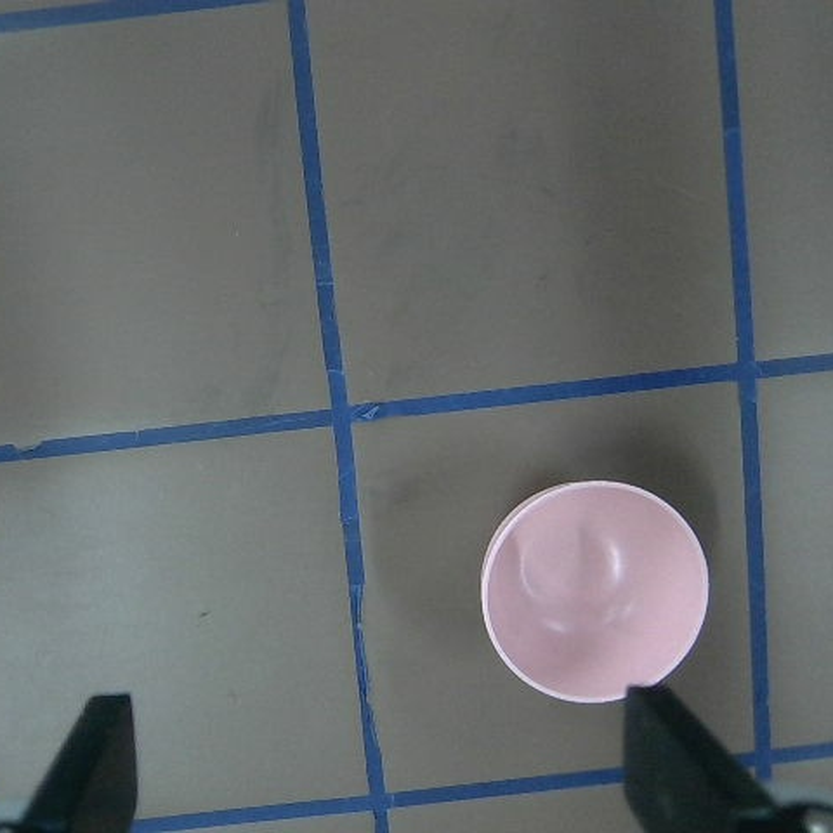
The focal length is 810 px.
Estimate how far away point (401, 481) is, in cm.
46.3
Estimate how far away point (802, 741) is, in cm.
48.2
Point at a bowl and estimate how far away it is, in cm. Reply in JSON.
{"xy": [594, 580], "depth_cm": 46.4}
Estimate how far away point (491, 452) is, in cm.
46.1
